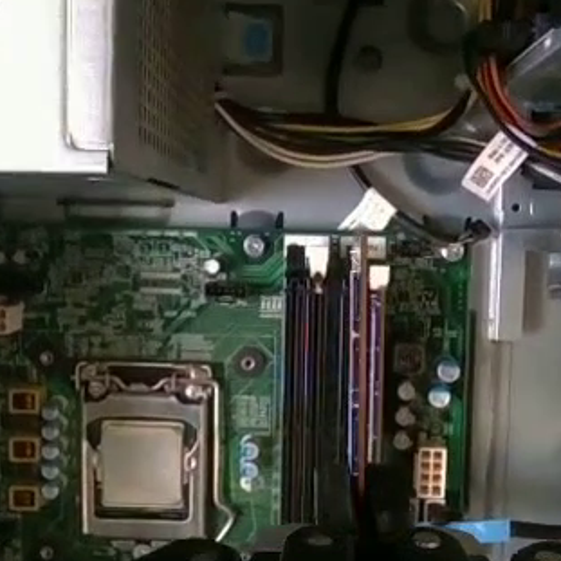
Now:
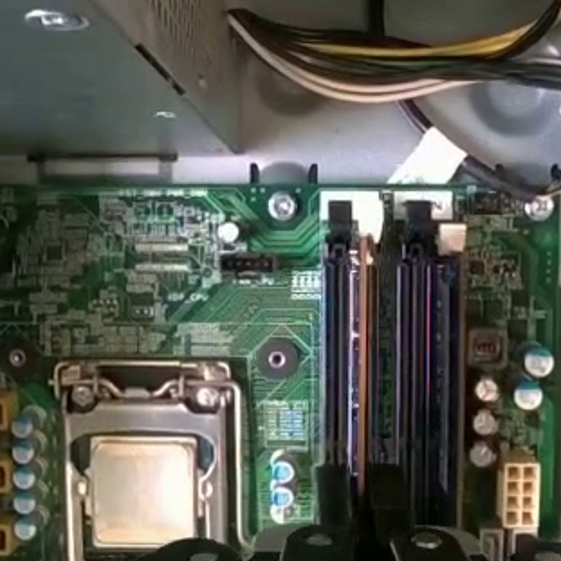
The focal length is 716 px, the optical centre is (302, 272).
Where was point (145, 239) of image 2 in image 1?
[147, 268]
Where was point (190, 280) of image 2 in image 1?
[182, 301]
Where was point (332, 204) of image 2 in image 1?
[290, 248]
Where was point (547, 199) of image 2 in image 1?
[459, 245]
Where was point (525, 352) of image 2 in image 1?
[439, 363]
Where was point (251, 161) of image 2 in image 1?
[232, 209]
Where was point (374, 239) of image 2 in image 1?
[321, 274]
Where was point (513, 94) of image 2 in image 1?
[435, 161]
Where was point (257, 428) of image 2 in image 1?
[231, 417]
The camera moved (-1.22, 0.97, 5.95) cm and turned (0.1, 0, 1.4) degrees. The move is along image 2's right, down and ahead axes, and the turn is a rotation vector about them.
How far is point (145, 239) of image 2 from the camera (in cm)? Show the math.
Match in image 1: (147, 268)
Lens distortion: small
Corrected for the turn = (147, 268) rotated by (-0.1, 0, -1.4) degrees = (147, 273)
Parallax in y = 273 - 239 = 34 px
Pixels from centre = 273 - 272 = 1 px
Depth = (focal length × move down - pixels from centre × move ahead) / parallax = (716 × 0.97 - 1 × 5.95) / 34 = (694.52 - 5.95) / 34 = 688.57 / 34 = 20.3 cm
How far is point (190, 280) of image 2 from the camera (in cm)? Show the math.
Match in image 1: (182, 301)
Lens distortion: small
Corrected for the turn = (182, 301) rotated by (-0.1, 0, -1.4) degrees = (183, 305)
Parallax in y = 305 - 280 = 25 px
Pixels from centre = 305 - 272 = 33 px
Depth = (focal length × move down - pixels from centre × move ahead) / parallax = (716 × 0.97 - 33 × 5.95) / 25 = (694.52 - 196.35) / 25 = 498.17 / 25 = 19.9 cm
